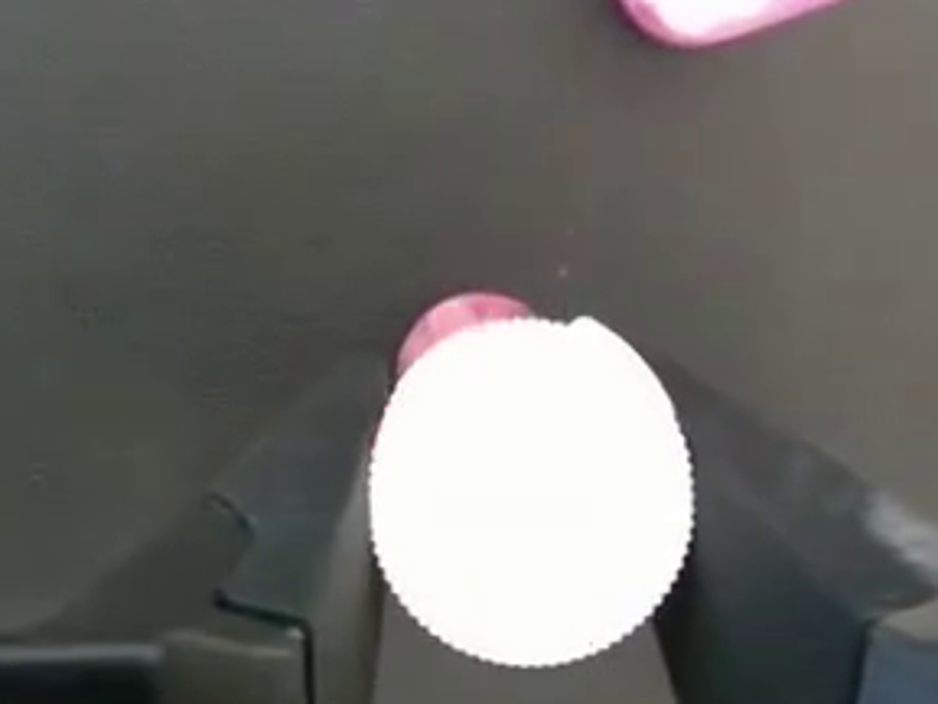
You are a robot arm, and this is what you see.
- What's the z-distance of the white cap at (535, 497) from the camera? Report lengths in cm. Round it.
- 8 cm.
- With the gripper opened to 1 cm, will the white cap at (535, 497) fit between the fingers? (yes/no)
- No.
